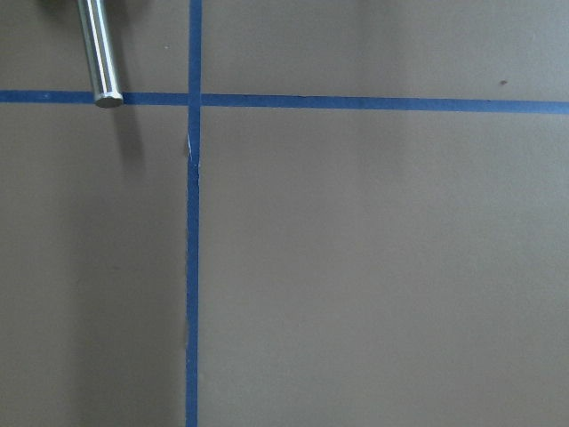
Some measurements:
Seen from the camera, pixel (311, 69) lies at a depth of 34.5 cm.
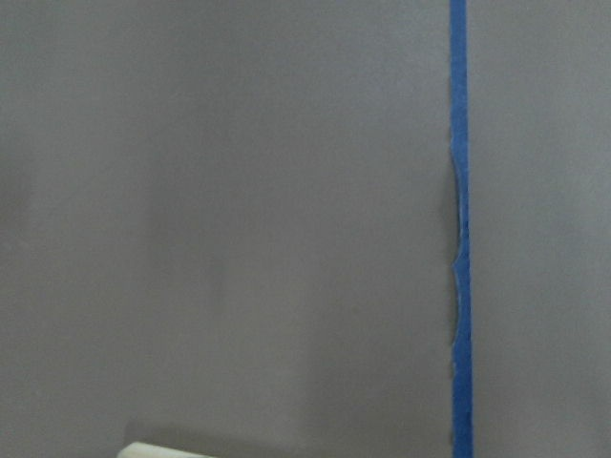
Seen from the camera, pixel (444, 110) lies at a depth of 25.8 cm.
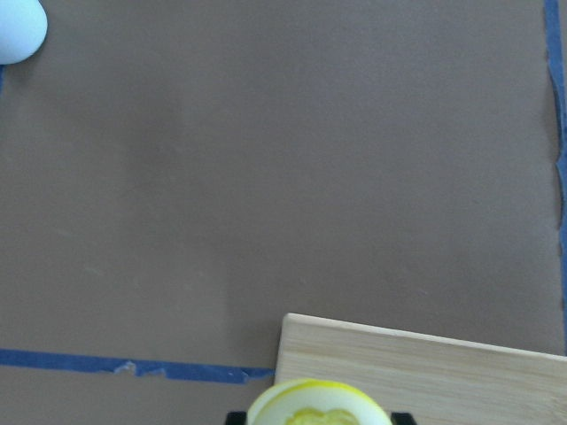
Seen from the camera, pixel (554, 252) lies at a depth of 25.5 cm.
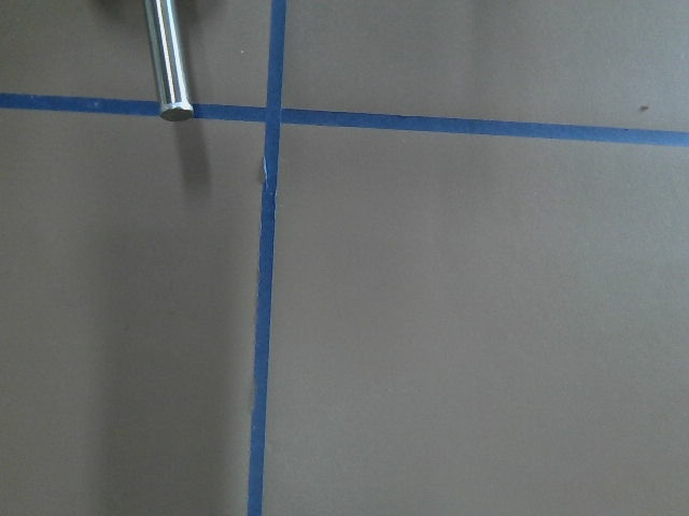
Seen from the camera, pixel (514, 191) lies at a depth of 35.2 cm.
